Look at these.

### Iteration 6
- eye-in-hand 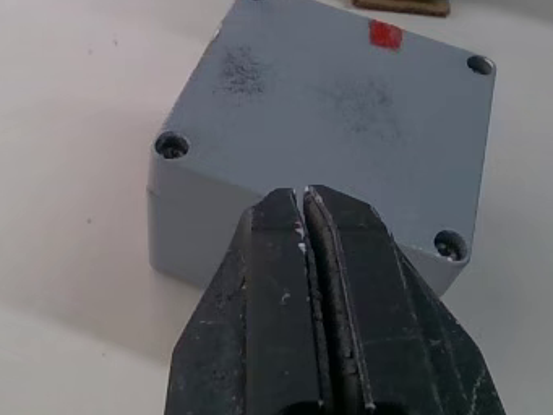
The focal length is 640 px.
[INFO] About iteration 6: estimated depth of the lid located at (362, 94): 6 inches
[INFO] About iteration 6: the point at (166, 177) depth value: 5 inches

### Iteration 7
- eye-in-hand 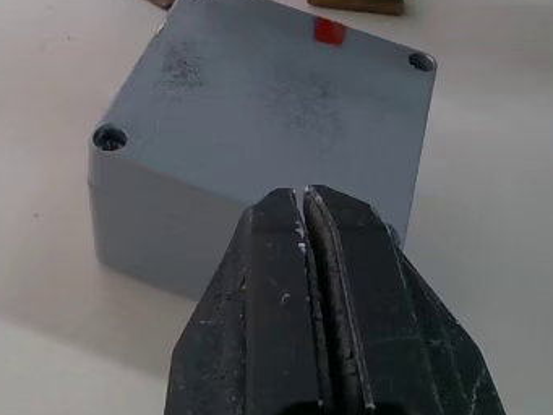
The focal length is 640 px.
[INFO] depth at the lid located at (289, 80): 6 inches
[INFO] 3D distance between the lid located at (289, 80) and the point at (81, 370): 3 inches
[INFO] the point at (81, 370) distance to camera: 6 inches

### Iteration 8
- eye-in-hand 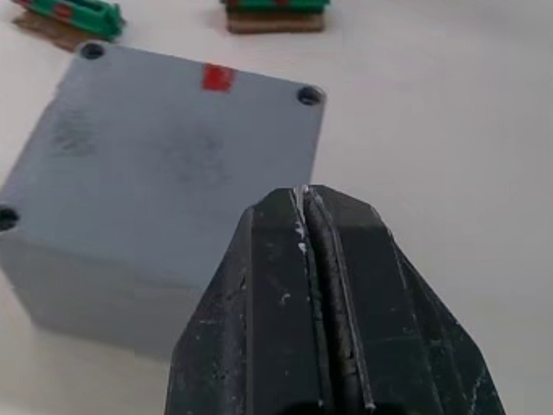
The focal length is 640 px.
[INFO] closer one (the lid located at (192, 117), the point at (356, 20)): the lid located at (192, 117)

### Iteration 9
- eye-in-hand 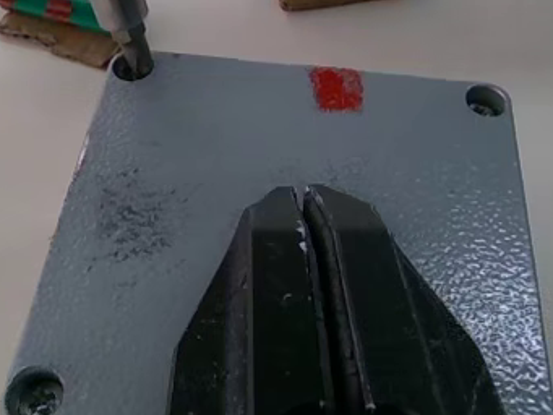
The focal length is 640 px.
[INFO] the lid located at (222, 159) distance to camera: 4 inches
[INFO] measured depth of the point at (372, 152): 4 inches
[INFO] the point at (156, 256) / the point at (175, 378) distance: 1 inch
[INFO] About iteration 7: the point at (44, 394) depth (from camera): 6 inches
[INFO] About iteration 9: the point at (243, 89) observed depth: 4 inches
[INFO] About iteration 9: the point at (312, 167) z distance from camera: 4 inches
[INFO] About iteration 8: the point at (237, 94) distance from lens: 7 inches
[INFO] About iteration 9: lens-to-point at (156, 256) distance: 4 inches
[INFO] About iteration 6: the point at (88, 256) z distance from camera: 6 inches
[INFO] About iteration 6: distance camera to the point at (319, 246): 3 inches
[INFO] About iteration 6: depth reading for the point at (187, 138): 5 inches
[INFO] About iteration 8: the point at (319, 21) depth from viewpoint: 10 inches
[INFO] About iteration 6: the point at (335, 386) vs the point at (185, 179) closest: the point at (335, 386)
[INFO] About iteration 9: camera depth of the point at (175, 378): 3 inches
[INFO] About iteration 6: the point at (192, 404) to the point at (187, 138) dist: 3 inches
